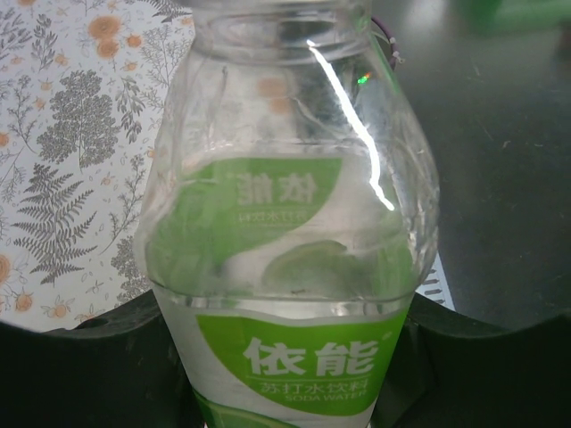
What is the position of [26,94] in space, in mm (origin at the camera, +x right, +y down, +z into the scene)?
(-350, -165, 474)

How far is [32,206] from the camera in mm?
419

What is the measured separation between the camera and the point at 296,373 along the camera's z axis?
0.234 feet

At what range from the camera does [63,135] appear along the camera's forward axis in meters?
0.450

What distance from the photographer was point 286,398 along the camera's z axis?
0.075 metres

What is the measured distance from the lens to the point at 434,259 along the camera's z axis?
1.264ft

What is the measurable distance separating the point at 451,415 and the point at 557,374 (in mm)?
26

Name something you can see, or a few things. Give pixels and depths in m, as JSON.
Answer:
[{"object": "green label", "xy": [308, 357], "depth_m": 0.069}]

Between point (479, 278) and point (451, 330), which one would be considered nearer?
point (451, 330)

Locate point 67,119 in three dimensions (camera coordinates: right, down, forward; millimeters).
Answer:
(-284, -126, 458)

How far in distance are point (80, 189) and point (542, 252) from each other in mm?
546

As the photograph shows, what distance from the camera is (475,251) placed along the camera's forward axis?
0.391 m

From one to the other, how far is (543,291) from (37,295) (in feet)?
1.826

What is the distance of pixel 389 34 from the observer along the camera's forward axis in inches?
19.00

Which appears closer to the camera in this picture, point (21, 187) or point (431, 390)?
point (431, 390)

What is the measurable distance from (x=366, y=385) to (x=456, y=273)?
352 millimetres

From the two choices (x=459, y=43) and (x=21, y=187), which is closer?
(x=21, y=187)

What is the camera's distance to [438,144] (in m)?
0.435
